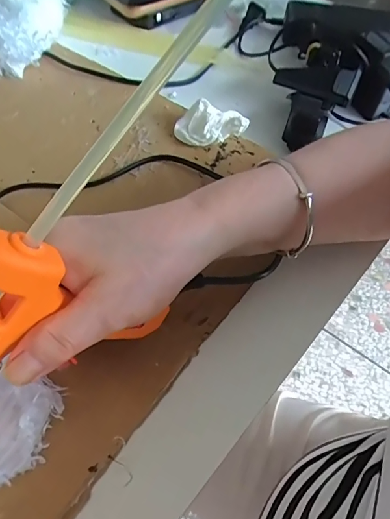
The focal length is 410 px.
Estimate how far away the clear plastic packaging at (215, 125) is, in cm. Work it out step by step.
Edge pixels: (175, 123), (249, 123)
Real span: about 6.6 cm
Span in the image = 249 - 175 = 74 px
Depth = focal length * real span / span in the image = 410 * 6.6 / 74 = 36.6 cm
